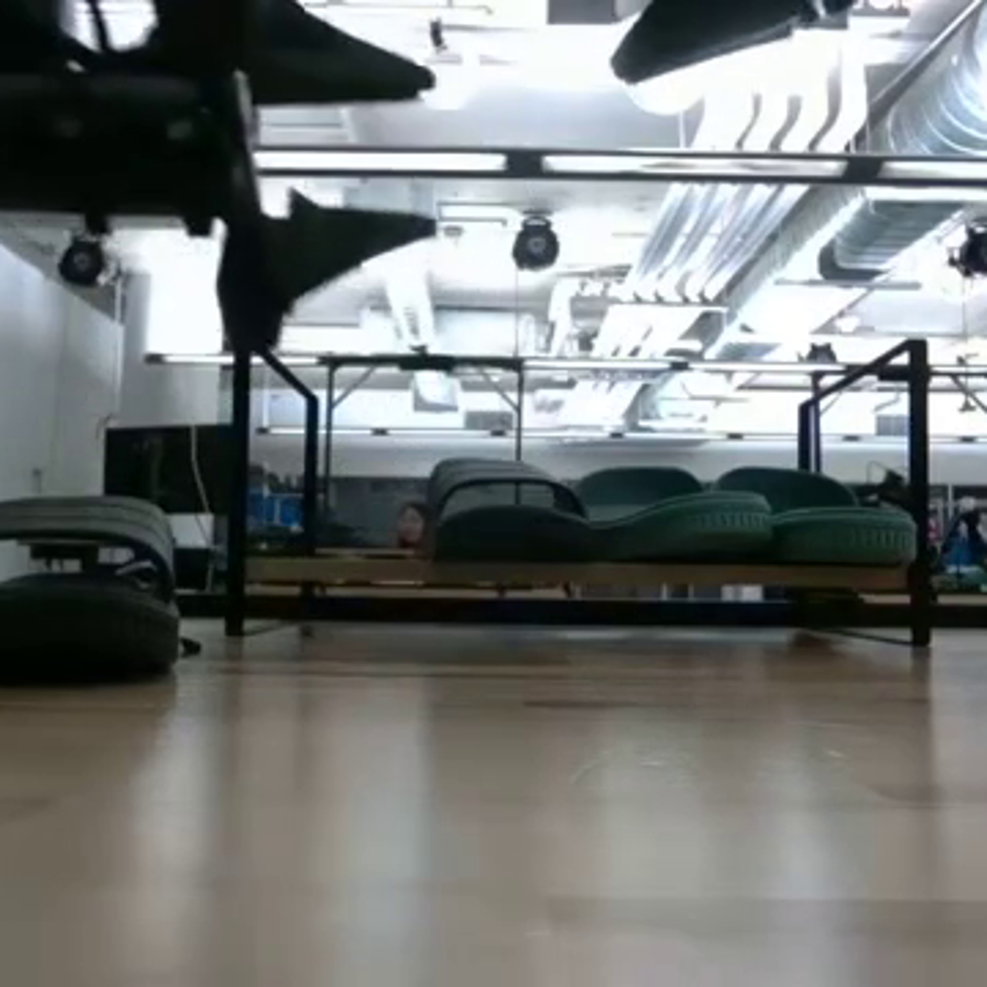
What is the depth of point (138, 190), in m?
0.36
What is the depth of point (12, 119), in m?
0.34
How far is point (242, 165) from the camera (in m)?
0.38
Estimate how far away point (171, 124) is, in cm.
34.9
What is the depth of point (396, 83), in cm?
34.6
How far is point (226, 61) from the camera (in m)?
0.31
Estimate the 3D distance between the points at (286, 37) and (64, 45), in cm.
11.0
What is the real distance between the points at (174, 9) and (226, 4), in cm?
1.9
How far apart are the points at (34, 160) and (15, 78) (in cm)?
3.3
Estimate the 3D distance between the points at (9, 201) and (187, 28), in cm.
11.6
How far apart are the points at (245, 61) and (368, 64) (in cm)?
4.7
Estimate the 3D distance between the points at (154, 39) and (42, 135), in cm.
7.3
